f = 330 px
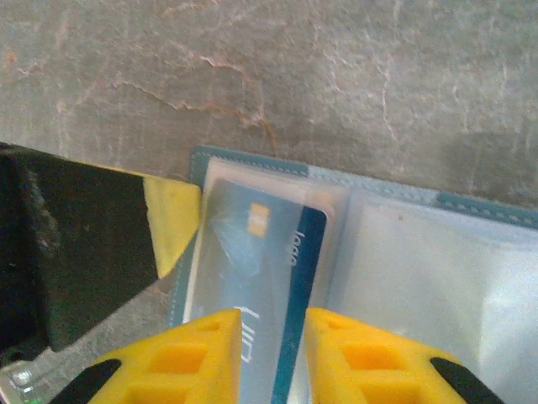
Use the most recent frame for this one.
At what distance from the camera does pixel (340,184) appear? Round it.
Approx. 4 in

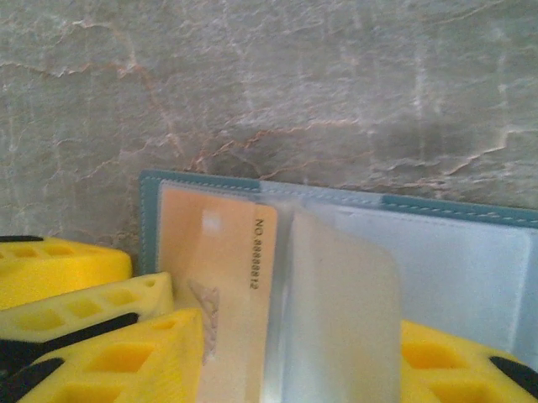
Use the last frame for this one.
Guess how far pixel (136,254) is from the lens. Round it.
Approx. 6 in

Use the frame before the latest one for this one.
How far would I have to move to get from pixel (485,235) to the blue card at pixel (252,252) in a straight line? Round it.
Approx. 3 in

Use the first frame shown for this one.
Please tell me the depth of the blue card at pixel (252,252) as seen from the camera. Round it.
Approx. 5 in

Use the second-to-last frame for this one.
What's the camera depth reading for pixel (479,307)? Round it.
Approx. 4 in

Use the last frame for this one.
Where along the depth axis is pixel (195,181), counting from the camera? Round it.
Approx. 5 in

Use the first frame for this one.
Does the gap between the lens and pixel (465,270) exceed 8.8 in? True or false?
False

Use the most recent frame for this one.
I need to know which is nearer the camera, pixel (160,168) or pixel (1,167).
Pixel (160,168)

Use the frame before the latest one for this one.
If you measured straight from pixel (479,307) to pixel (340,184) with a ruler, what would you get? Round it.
Approx. 2 in

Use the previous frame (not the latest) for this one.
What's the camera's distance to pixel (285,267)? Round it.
Approx. 5 in

